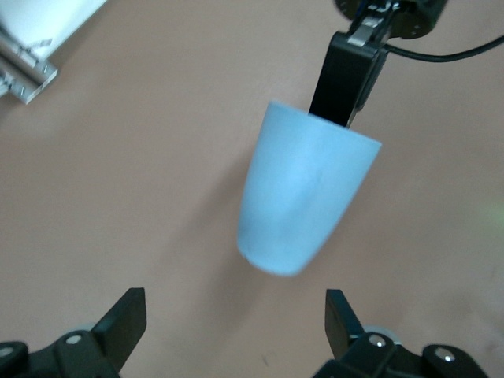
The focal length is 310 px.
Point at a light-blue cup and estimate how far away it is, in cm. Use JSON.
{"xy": [310, 163], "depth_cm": 22.3}
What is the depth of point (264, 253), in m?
0.253
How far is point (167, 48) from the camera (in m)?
0.596
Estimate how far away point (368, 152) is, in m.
0.228
